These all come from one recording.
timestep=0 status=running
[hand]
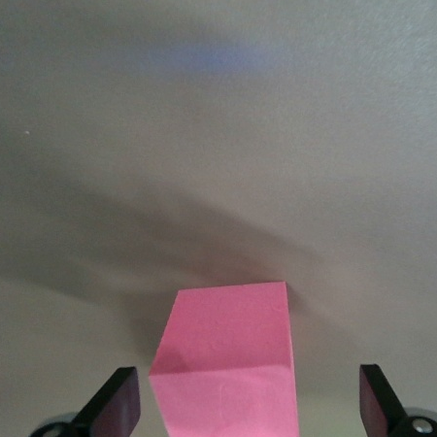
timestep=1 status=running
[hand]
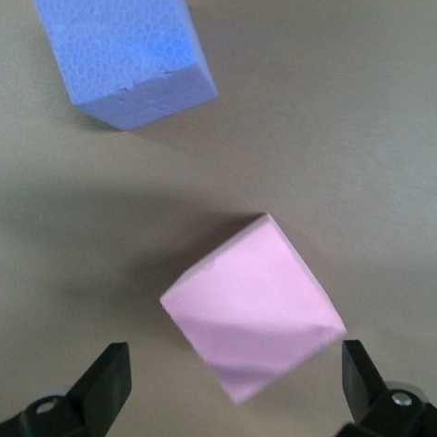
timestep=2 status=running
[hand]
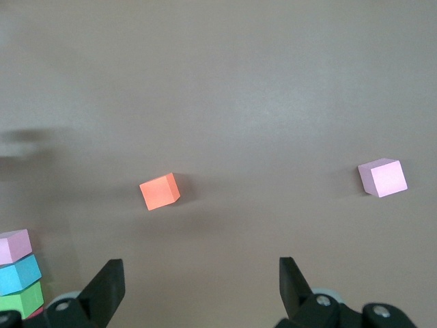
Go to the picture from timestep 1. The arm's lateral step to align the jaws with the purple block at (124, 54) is 0.047 metres left.
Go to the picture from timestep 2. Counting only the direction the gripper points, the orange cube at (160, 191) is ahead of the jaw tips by 0.395 metres.
